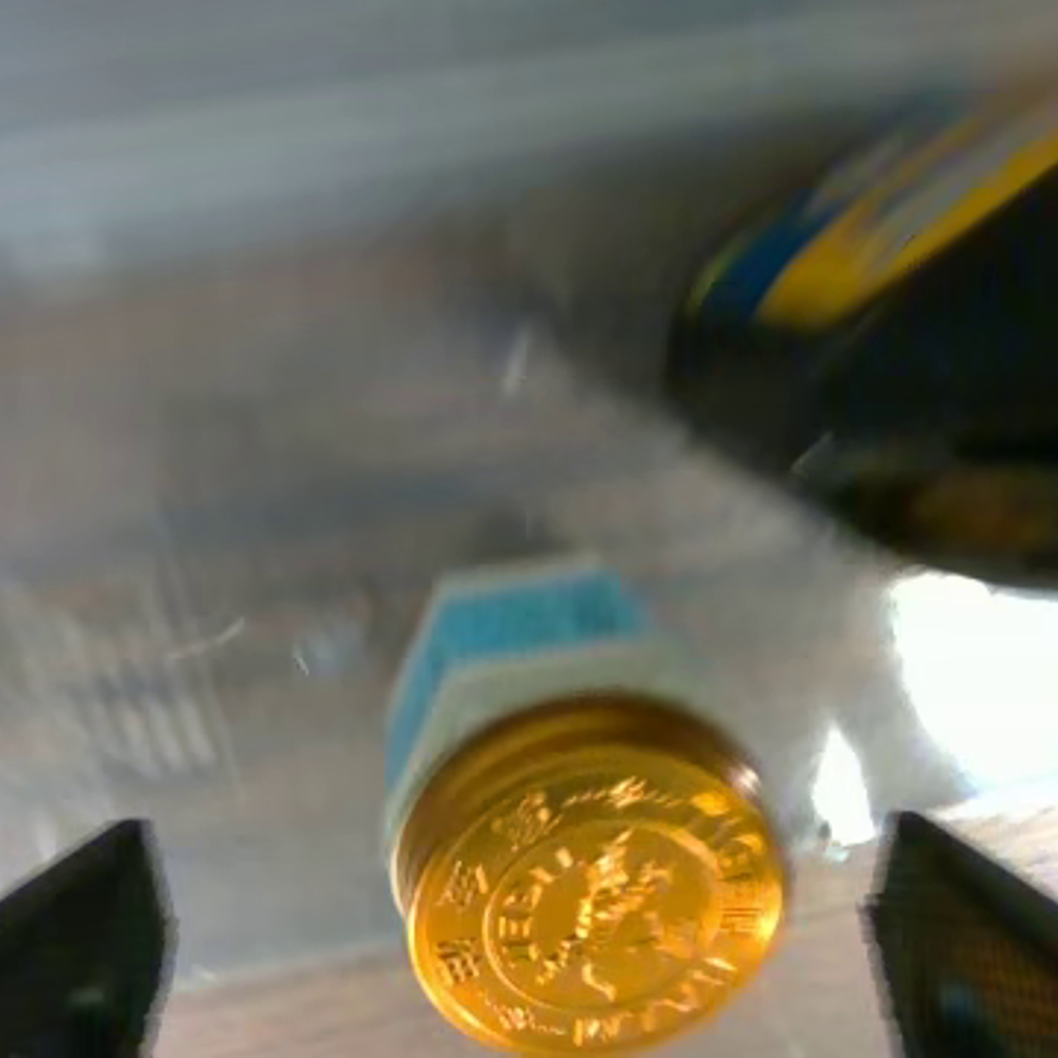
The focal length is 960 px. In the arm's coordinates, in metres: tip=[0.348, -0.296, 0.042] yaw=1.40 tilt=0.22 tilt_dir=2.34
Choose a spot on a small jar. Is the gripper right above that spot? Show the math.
Small jar: pixel (580, 853)
Spot straight below the gripper: (518, 869)
Error right in the picture ~ 0.005 m
Error up in the picture ~ 0.004 m
Picture right, in the arm's axes = (cos(yaw), sin(yaw)) = (cos(1.40), sin(1.40)) = (0.170, 0.985)
Picture up, in the arm's axes = (-sin(yaw), cos(yaw)) = (-0.985, 0.170)
Move = error right * picture right + error up * picture up = 0.005 * (0.170, 0.985) + 0.004 * (-0.985, 0.170) = (-0.003, 0.006) m
Goal = tip + move = (0.348, -0.296) + (-0.003, 0.006) = (0.345, -0.290) m
Length of the move = sqrt((-0.003)**2 + 0.006**2) = 0.007 m
Lined up (within 0.02 m)? 0.007 < 0.02, so yes
